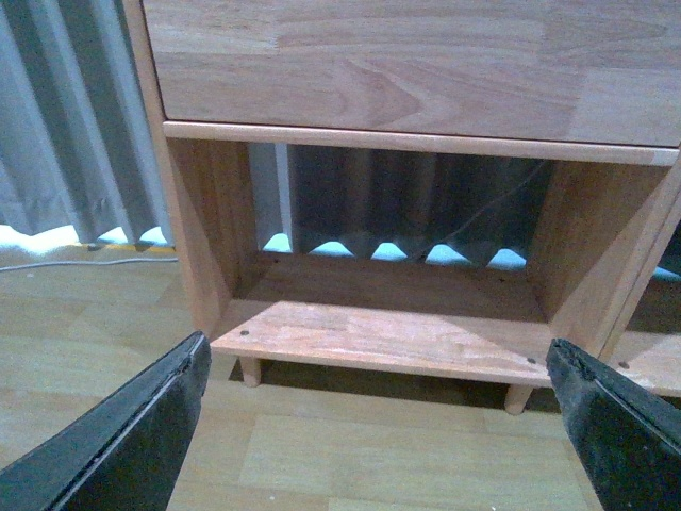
How long would a straight line from the grey curtain located at [63, 127] to the spot at pixel [511, 72] be? [cm]
97.3cm
Give an estimate of the distance between the spot at pixel [70, 82] and the spot at pixel [163, 99]. [cm]
61.7cm
Find the depth of the grey curtain located at [63, 127]. [cm]
94.8cm
What is the Euclidean distance between the spot at pixel [617, 329] and the spot at pixel [409, 445]? [cm]
34.6cm
Which is the more distant of the spot at pixel [617, 329] and the spot at pixel [70, 82]?
the spot at pixel [70, 82]
Give me the direct distance from the spot at pixel [657, 21] to the spot at pixel [73, 171]. [cm]
110.3cm
Which is farther away in this picture, the spot at pixel [657, 21] or the spot at pixel [409, 445]?
the spot at pixel [409, 445]
Quick one: depth of the spot at pixel [511, 72]? [cm]
38.1cm
